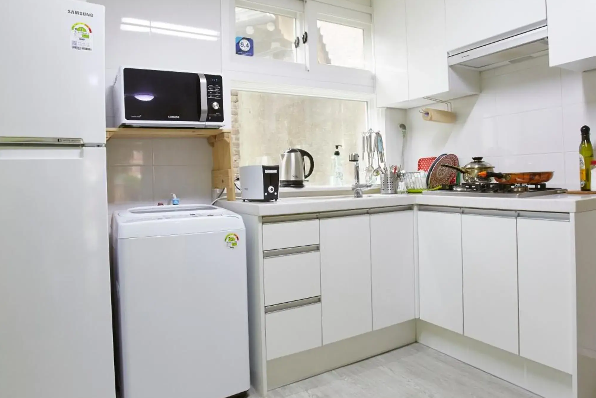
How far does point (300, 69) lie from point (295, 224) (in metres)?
1.32

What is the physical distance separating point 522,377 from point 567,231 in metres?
0.80

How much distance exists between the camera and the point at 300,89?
9.81 ft

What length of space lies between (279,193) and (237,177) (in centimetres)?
32

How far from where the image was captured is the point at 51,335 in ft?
5.28

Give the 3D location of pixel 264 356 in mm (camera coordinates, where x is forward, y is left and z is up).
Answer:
(2069, 159, -751)

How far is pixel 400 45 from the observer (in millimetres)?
2953

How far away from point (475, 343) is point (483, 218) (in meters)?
0.72

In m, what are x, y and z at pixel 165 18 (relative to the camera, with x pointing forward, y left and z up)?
(2.45, 0.78, 1.06)

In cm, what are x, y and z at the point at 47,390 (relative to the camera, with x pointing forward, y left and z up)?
(161, 92, -70)

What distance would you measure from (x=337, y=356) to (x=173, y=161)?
145 centimetres

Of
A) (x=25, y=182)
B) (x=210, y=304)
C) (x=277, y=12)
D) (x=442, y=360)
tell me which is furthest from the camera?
(x=277, y=12)

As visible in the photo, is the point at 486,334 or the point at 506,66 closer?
the point at 486,334

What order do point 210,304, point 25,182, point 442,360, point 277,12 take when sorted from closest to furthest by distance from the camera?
point 25,182
point 210,304
point 442,360
point 277,12

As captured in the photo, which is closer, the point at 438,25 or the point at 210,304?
the point at 210,304

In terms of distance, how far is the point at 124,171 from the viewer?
2.36m

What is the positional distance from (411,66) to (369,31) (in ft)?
2.01

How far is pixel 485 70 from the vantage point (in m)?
2.71

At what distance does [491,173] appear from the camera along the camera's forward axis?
7.52ft

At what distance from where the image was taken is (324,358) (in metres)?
2.32

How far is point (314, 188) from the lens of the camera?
292cm

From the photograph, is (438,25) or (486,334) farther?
(438,25)

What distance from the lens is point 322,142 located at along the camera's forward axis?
10.4 feet
